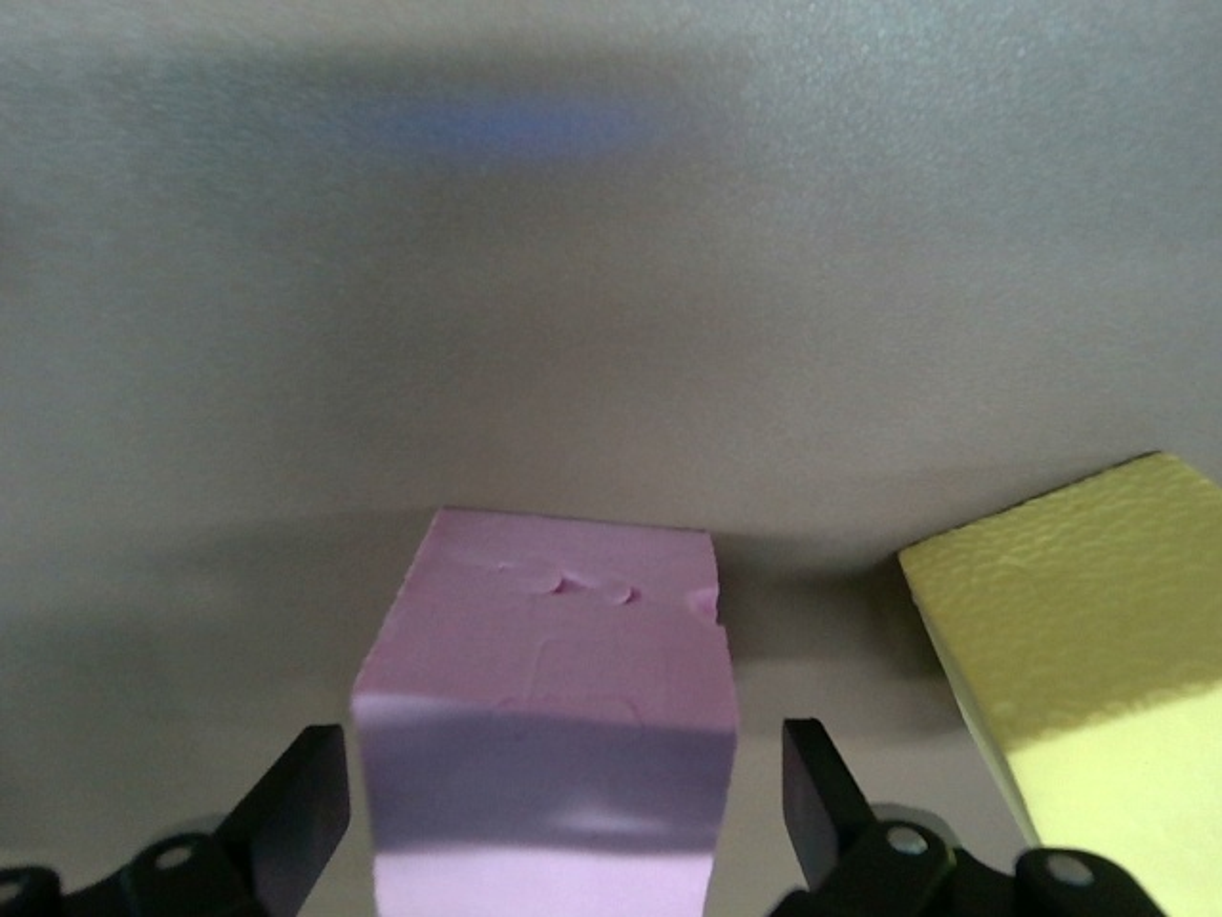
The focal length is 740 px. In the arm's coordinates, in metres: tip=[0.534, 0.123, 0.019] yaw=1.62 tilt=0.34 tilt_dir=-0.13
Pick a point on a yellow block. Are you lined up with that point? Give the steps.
Yellow block: pixel (1089, 669)
Going straight down, the gripper lands at: (566, 730)
Offset right in the image ~ 0.094 m
Offset up in the image ~ 0.037 m
Image right, in the arm's axes = (cos(yaw), sin(yaw)) = (cos(1.62), sin(1.62)) = (-0.049, 0.999)
Image up, in the arm's axes = (-sin(yaw), cos(yaw)) = (-0.999, -0.049)
Move = offset right * image right + offset up * image up = 0.094 * (-0.049, 0.999) + 0.037 * (-0.999, -0.049) = (-0.042, 0.092) m
New position = tip + move = (0.534, 0.123) + (-0.042, 0.092) = (0.492, 0.215) m
Length of the move = sqrt((-0.042)**2 + 0.092**2) = 0.101 m
Lined up (within 0.02 m)? 0.101 >= 0.02, so no
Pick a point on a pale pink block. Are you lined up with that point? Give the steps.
Pale pink block: pixel (556, 690)
Going straight down, the gripper lands at: (566, 730)
Offset right in the image ~ 0.003 m
Offset up in the image ~ 0.038 m
Image right, in the arm's axes = (cos(yaw), sin(yaw)) = (cos(1.62), sin(1.62)) = (-0.049, 0.999)
Image up, in the arm's axes = (-sin(yaw), cos(yaw)) = (-0.999, -0.049)
Move = offset right * image right + offset up * image up = 0.003 * (-0.049, 0.999) + 0.038 * (-0.999, -0.049) = (-0.038, 0.001) m
New position = tip + move = (0.534, 0.123) + (-0.038, 0.001) = (0.496, 0.124) m
Length of the move = sqrt((-0.038)**2 + 0.001**2) = 0.038 m
Lined up (within 0.02 m)? 0.038 >= 0.02, so no
